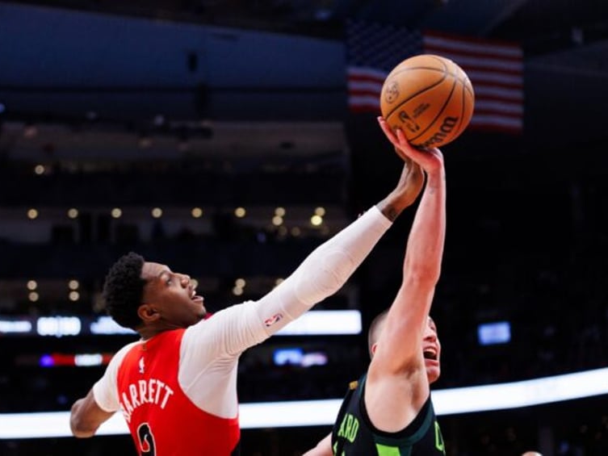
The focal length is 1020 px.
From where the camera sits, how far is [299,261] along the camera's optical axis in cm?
2531

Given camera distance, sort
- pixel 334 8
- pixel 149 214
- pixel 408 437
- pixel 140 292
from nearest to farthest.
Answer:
pixel 408 437
pixel 140 292
pixel 334 8
pixel 149 214

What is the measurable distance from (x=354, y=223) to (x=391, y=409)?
23.4 inches

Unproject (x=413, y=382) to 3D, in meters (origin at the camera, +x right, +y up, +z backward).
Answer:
(0.33, -0.47, -3.09)

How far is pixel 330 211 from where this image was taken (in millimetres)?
26777

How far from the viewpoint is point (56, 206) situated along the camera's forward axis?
25089mm

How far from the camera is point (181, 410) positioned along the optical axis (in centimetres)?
350

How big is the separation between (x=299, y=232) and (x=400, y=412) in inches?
982

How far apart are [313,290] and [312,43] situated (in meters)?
17.8

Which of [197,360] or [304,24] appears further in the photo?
[304,24]

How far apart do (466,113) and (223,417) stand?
4.45 ft

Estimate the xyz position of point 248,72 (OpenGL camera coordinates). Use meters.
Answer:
(-1.22, 3.41, -22.29)

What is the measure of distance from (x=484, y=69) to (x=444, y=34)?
0.87 meters

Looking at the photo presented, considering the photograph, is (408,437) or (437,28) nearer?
(408,437)

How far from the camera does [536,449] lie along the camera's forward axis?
22341 mm

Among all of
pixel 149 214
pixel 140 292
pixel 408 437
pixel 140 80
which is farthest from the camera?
pixel 149 214

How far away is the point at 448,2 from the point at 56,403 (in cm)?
1105

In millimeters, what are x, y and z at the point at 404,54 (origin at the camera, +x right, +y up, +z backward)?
(1654, 2845, -16661)

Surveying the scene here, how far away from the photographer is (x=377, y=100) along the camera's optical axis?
16.4 m

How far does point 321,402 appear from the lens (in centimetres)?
2037

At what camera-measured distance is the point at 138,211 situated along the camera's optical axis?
88.0ft

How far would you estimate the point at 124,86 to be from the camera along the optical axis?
74.3ft

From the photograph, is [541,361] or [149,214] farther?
[149,214]
